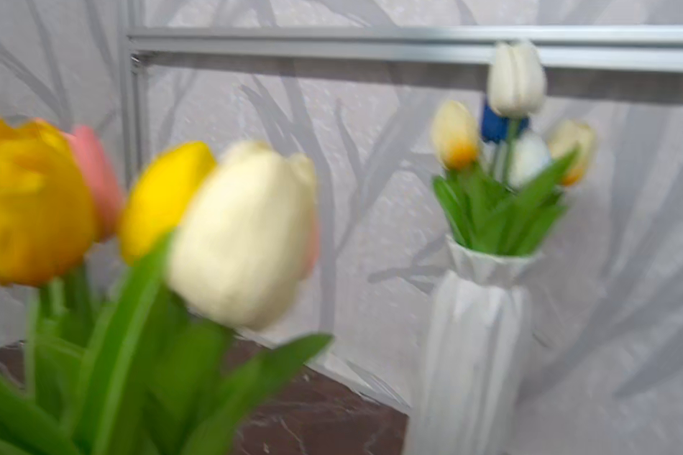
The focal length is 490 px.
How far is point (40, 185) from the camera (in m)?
0.13
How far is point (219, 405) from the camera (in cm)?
15.9
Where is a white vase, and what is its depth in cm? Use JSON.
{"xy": [483, 303], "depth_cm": 36.8}
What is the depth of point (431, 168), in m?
0.55
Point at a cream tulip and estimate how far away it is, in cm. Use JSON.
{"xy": [239, 252], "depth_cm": 11.0}
